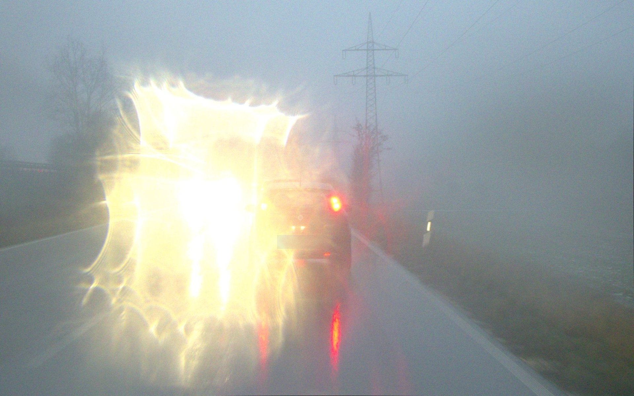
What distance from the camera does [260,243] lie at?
57.1ft

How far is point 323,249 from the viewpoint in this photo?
17.3 metres

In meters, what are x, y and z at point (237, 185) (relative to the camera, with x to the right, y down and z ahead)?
(-4.20, -0.46, 61.77)

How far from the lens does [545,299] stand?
12.5 meters

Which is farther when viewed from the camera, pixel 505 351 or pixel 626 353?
pixel 505 351

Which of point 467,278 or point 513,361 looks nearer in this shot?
point 513,361

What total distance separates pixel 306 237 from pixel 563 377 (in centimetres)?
867

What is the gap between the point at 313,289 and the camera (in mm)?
17327

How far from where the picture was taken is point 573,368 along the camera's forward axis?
9.15m

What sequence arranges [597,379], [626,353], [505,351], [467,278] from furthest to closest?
[467,278] > [505,351] > [626,353] > [597,379]

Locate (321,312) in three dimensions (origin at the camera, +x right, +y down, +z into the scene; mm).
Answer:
(99, 1792, 17266)

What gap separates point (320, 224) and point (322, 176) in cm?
74

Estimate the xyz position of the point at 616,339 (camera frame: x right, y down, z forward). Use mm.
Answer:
(2704, 1293, 10133)

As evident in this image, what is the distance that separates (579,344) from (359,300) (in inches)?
299

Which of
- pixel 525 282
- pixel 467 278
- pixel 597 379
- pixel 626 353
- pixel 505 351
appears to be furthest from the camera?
pixel 467 278

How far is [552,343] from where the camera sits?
10.3 meters

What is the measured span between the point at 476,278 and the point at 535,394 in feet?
28.4

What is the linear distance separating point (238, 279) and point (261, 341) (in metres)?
1.00

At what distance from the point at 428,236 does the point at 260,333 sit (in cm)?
671

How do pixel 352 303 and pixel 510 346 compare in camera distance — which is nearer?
pixel 510 346

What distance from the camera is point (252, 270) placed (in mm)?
17230

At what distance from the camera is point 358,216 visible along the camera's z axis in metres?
17.3

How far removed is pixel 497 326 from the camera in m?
11.6
